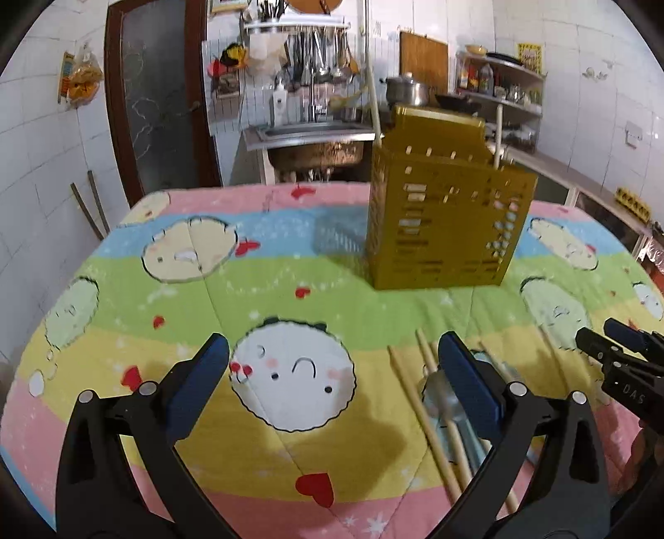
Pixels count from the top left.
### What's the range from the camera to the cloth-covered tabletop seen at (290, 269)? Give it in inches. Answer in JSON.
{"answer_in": 10.2}

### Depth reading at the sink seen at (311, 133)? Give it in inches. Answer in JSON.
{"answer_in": 36.1}

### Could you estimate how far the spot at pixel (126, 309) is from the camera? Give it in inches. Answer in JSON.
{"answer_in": 7.9}

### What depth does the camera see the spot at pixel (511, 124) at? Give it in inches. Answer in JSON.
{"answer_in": 57.4}

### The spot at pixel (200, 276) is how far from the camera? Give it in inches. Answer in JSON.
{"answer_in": 9.8}

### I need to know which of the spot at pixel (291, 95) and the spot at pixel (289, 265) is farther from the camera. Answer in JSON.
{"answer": "spot at pixel (291, 95)"}

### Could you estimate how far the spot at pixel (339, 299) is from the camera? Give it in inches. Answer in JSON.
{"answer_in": 9.1}

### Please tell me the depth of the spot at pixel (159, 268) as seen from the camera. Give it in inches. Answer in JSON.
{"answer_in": 10.0}

